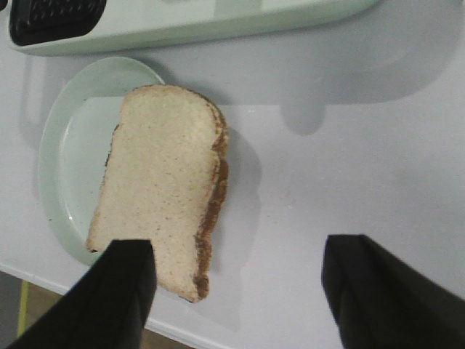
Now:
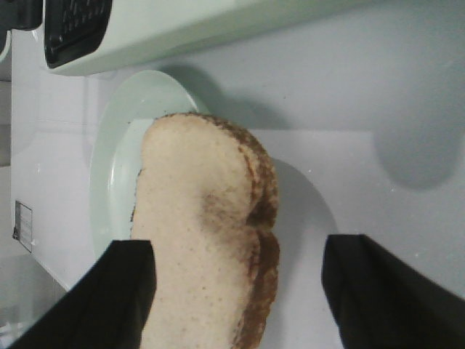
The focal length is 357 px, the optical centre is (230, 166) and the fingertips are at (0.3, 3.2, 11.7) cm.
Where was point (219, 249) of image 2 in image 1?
[190, 168]
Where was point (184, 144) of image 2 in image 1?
[161, 104]
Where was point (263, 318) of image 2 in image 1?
[216, 212]
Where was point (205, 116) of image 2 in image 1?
[180, 86]
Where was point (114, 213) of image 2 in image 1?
[64, 176]
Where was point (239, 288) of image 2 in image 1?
[205, 189]
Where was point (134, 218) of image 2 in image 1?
[109, 162]
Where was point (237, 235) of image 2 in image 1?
[204, 157]
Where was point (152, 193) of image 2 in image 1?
[130, 140]
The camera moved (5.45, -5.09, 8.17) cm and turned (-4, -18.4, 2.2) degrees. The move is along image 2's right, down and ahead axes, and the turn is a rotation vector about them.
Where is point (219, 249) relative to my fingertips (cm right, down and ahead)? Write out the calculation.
In image 1: (190, 168)
Lens distortion: small
Corrected for the turn = (190, 168) rotated by (4, 18.4, -2.2) degrees = (306, 142)
Disparity in y = 142 - 249 = -107 px
Pixels from centre = 142 - 166 = -24 px
Depth = (focal length * move down - pixels from centre * move ahead) / disparity = (357 * (-5.09) - (-24) * 8.17) / (-107) = (-1817.13 - (-196.08)) / (-107) = -1621.05 / (-107) = 15.2 cm
Right of the camera = (x - centre x) * depth / focal length = (219 - 230) * 15.2 / 357 = -0.5 cm
Down from the camera = (y - centre y) * depth / focal length = (249 - 166) * 15.2 / 357 = 3.5 cm
From the fingertips = (right, down, depth) - fingertips = (-0.5, 3.5, 15.2) - (0.3, 3.2, 11.7) = (-0.8, 0.3, 3.5) cm
Would the fingertips close on that exact spot? no
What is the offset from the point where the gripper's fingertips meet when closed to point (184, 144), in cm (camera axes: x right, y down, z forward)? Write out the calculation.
In image 1: (161, 104)
Lens distortion: small
Corrected for the turn = (161, 104) rotated by (4, 18.4, -2.2) degrees = (274, 79)
Disparity in x = 274 - 184 = 90 px
Pixels from centre = 274 - 230 = 44 px
Depth = (focal length * move right - pixels from centre * move ahead) / disparity = (357 * 5.45 - 44 * 8.17) / 90 = (1945.65 - 359.48) / 90 = 1586.17 / 90 = 17.6 cm
Right of the camera = (x - centre x) * depth / focal length = (184 - 230) * 17.6 / 357 = -2.3 cm
Down from the camera = (y - centre y) * depth / focal length = (144 - 166) * 17.6 / 357 = -1.1 cm
From the fingertips = (right, down, depth) - fingertips = (-2.3, -1.1, 17.6) - (0.3, 3.2, 11.7) = (-2.6, -4.3, 5.9) cm
Would the fingertips close on that exact spot? no
